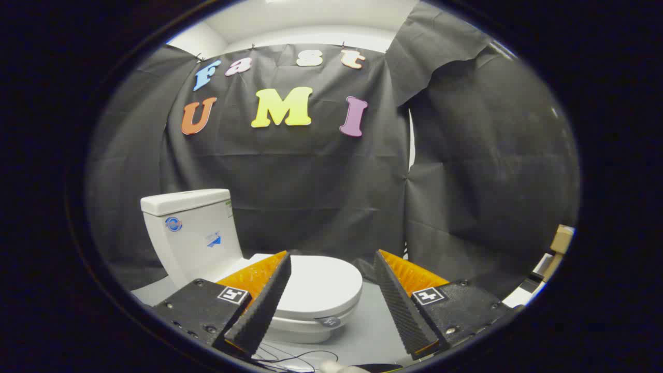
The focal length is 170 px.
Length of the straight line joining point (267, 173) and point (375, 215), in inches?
32.4 in
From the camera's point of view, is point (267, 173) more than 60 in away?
no
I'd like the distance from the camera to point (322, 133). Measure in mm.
1025 mm
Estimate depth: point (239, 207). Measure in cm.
102.6 cm
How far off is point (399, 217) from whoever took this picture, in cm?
106.6 cm
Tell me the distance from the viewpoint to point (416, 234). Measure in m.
0.902 m
